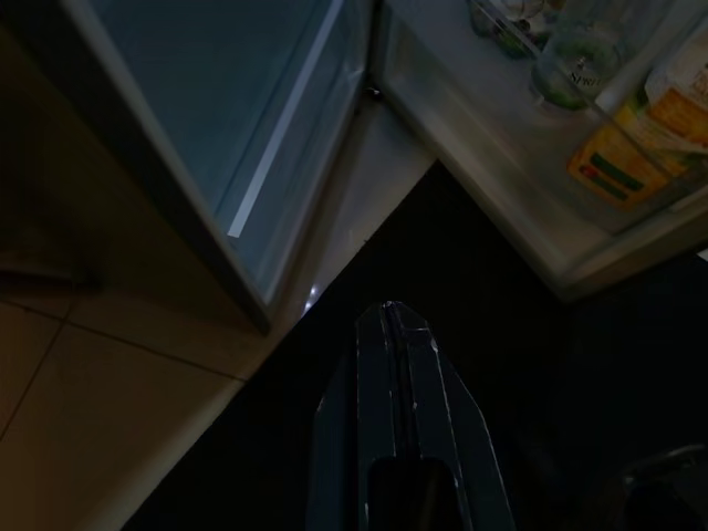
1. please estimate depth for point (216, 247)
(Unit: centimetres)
36.0 cm
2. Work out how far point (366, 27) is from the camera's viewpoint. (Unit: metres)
0.682 m
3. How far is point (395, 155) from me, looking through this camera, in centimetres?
79.3 cm
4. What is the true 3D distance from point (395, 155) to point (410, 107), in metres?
0.088 m
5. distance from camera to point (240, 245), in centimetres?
47.5 cm
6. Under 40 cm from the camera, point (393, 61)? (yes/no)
No
